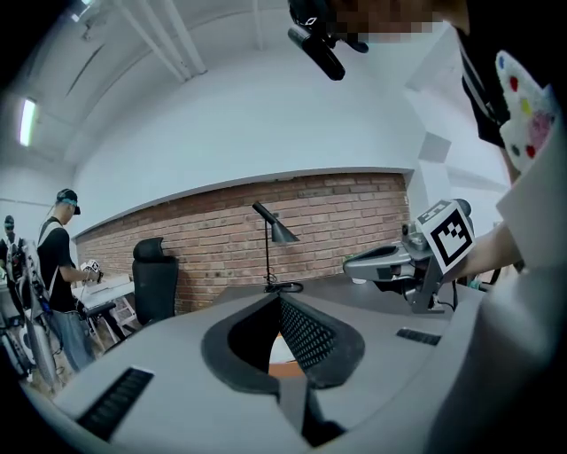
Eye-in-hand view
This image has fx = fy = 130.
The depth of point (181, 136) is 29.7 in.
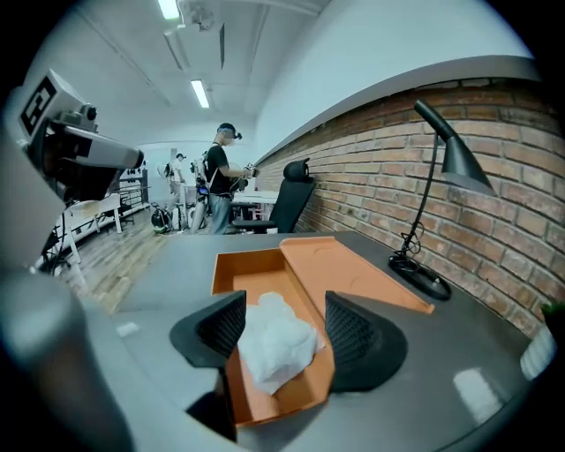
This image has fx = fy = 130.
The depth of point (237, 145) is 144.8 in.
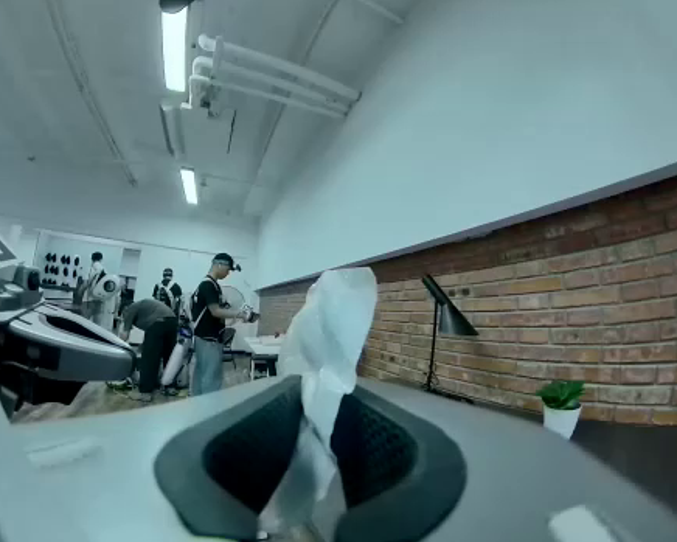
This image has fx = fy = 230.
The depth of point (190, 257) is 169.8 in.
